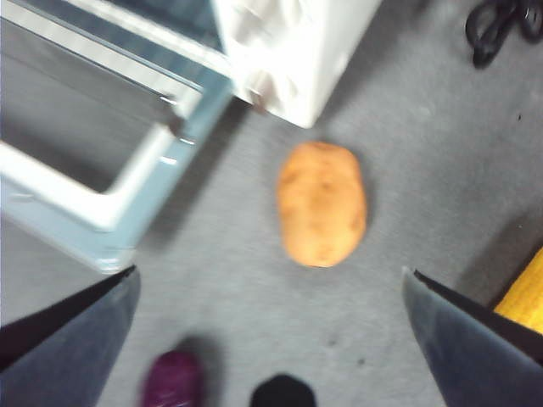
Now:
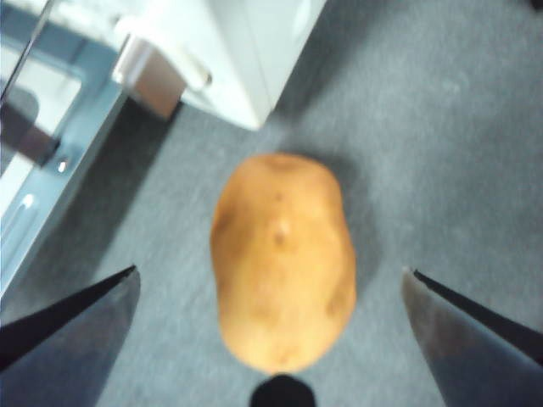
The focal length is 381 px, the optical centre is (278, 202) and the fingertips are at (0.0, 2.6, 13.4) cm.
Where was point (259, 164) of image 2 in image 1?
[311, 146]
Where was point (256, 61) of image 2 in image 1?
[319, 87]
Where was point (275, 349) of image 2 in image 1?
[320, 247]
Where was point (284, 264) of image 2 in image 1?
[328, 199]
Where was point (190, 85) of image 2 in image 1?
[279, 98]
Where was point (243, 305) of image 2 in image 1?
[302, 223]
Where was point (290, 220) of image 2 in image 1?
[332, 175]
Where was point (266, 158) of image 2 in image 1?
[313, 144]
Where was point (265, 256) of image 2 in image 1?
[317, 194]
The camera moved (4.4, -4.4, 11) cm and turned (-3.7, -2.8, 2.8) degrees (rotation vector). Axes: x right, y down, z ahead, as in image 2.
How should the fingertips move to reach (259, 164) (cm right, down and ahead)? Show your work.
In image 1: (311, 146)
Lens distortion: small
Without the rotation = (311, 146) rotated by (3.7, 2.8, -2.8) degrees = (327, 118)
Shift in x = 327 - 259 = 68 px
Pixels from centre = 327 - 278 = 49 px
Depth = (focal length · move right - pixels from centre · move ahead) / shift = (381 · 4.4 - 49 · 11) / 68 = (1676.4 - 539) / 68 = 1137.4 / 68 = 16.7 cm
Right of the camera = (x - centre x) · depth / focal length = (259 - 278) · 16.7 / 381 = -0.8 cm
Down from the camera = (y - centre y) · depth / focal length = (164 - 202) · 16.7 / 381 = -1.7 cm
Offset = (right, down, depth) - fingertips = (-0.8, -1.7, 16.7) - (0.0, 2.6, 13.4) = (-0.8, -4.3, 3.3) cm
Between the fingers? no
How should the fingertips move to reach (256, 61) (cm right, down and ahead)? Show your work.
In image 1: (319, 87)
Lens distortion: small
Without the rotation = (319, 87) rotated by (3.7, 2.8, -2.8) degrees = (333, 56)
Shift in x = 333 - 256 = 77 px
Pixels from centre = 333 - 278 = 55 px
Depth = (focal length · move right - pixels from centre · move ahead) / shift = (381 · 4.4 - 55 · 11) / 77 = (1676.4 - 605) / 77 = 1071.4 / 77 = 13.9 cm
Right of the camera = (x - centre x) · depth / focal length = (256 - 278) · 13.9 / 381 = -0.8 cm
Down from the camera = (y - centre y) · depth / focal length = (61 - 202) · 13.9 / 381 = -5.1 cm
Offset = (right, down, depth) - fingertips = (-0.8, -5.1, 13.9) - (0.0, 2.6, 13.4) = (-0.8, -7.7, 0.5) cm
Between the fingers? no
